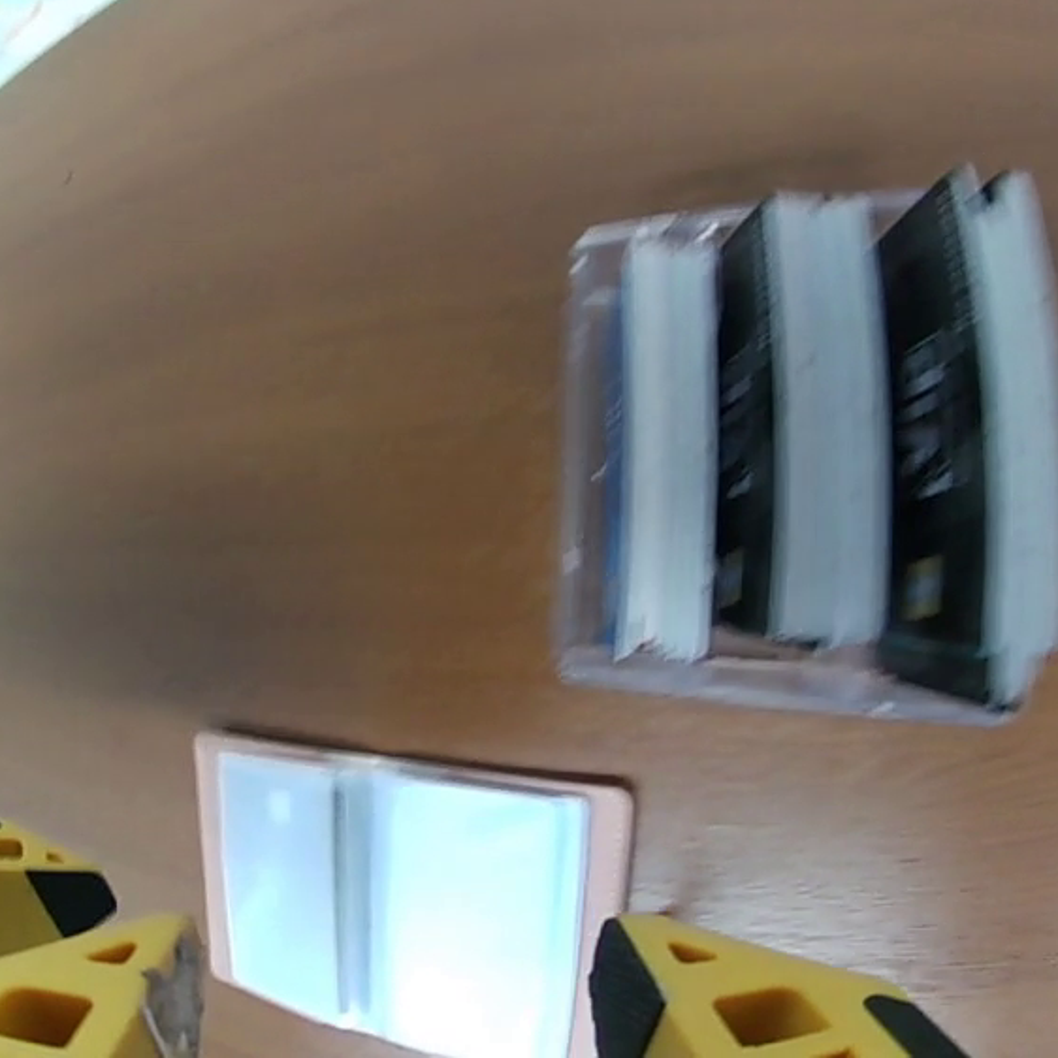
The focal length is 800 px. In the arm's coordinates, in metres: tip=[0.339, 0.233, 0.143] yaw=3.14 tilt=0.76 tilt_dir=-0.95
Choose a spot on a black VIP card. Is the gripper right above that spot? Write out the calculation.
Black VIP card: pixel (746, 281)
Where the gripper would land: (674, 758)
Error right in the image: about 0.034 m
Error up in the image: about 0.107 m
Image right, in the arm's axes = (cos(yaw), sin(yaw)) = (cos(3.14), sin(3.14)) = (-1.000, 0.002)
Image up, in the arm's axes = (-sin(yaw), cos(yaw)) = (-0.002, -1.000)
Move = error right * image right + error up * image up = 0.034 * (-1.000, 0.002) + 0.107 * (-0.002, -1.000) = (-0.034, -0.107) m
Goal = tip + move = (0.339, 0.233) + (-0.034, -0.107) = (0.305, 0.126) m
Distance to move = sqrt((-0.034)^2 + (-0.107)^2) = 0.112 m
Lined up (within 0.02 m)? 0.112 >= 0.02, so no
